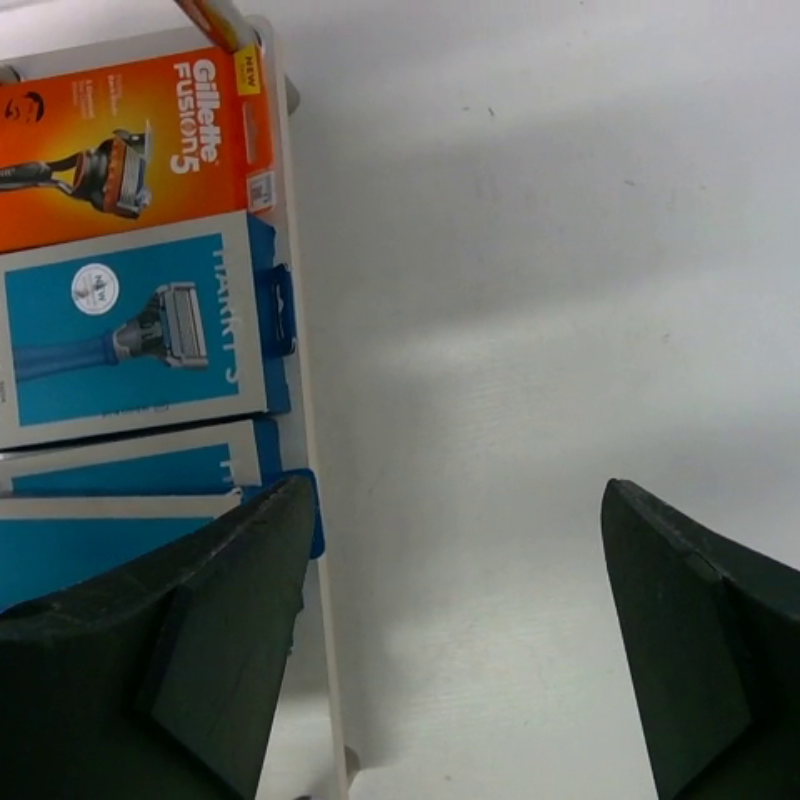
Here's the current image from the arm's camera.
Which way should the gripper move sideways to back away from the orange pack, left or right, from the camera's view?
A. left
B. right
B
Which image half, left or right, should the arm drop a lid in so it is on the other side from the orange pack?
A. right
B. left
A
